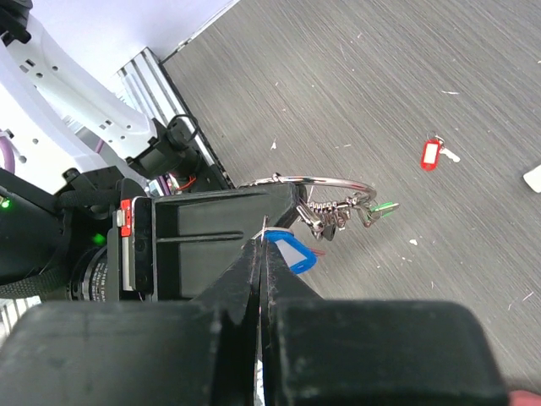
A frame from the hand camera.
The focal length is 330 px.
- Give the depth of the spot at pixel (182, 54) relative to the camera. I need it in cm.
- 70.8 cm
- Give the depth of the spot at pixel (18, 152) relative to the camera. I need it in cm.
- 26.9 cm
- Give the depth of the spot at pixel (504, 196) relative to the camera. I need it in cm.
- 46.5 cm
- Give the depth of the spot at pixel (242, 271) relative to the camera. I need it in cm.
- 10.3 cm
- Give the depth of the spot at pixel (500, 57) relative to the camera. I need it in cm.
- 50.1 cm
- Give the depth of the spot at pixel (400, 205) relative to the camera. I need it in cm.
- 50.7 cm
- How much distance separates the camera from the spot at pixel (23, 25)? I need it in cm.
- 33.4 cm
